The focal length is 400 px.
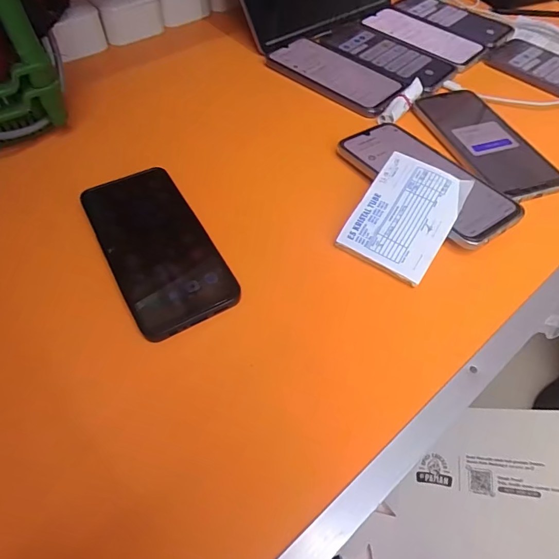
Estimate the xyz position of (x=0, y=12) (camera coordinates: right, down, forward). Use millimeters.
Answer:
(-214, -205, 310)

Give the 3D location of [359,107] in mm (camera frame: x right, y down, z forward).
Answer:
(90, -192, 452)

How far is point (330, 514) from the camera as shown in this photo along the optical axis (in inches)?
8.91

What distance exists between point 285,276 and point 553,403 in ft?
3.75

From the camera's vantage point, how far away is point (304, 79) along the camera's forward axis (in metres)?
0.48

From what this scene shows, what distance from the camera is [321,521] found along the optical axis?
0.23 meters

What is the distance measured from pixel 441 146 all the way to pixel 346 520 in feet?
1.16

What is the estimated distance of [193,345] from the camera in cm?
29.3

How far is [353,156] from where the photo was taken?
399 millimetres

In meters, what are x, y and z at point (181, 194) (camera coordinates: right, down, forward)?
(-0.084, -0.074, 0.349)

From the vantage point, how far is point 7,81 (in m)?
0.34

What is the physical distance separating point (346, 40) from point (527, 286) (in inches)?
15.43

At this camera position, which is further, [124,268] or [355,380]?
[355,380]

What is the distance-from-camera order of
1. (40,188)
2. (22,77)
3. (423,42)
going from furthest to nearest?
(423,42), (22,77), (40,188)

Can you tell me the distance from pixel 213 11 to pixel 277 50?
14.8cm

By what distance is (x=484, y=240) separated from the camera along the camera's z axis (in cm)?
33.3

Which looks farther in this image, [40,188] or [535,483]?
[535,483]

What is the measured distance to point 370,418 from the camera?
34.7 centimetres

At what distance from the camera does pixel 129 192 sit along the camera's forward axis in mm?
346

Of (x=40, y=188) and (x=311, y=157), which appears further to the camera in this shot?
(x=311, y=157)

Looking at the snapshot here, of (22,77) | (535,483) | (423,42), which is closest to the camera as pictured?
(22,77)

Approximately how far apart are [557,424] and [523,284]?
160 mm

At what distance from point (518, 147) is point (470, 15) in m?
0.31
